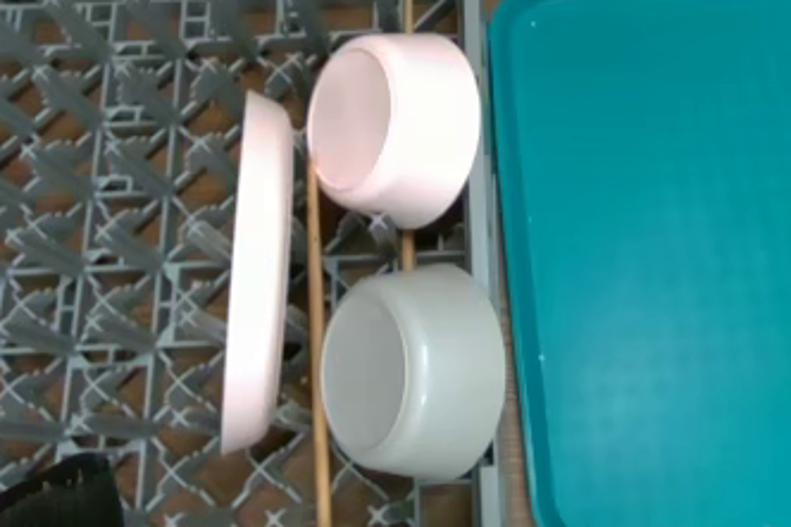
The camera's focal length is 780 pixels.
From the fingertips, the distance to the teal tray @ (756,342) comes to 44.3cm.
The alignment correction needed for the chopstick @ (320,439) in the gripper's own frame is 9.9cm left and 23.1cm down.
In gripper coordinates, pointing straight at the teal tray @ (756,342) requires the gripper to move down.
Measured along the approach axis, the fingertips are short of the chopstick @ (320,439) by 26.9cm.
